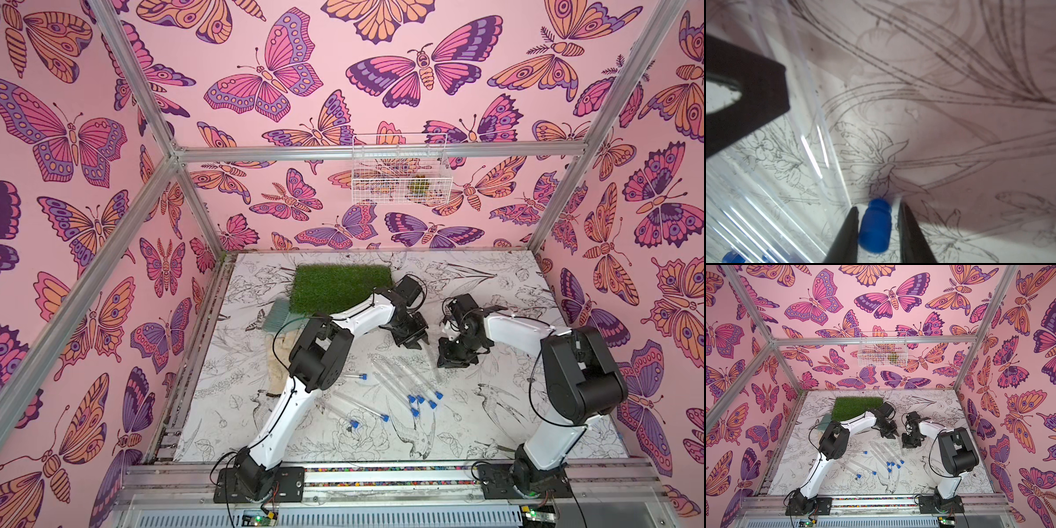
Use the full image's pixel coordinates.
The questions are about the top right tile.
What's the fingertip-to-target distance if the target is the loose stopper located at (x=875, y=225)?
1.6 cm.
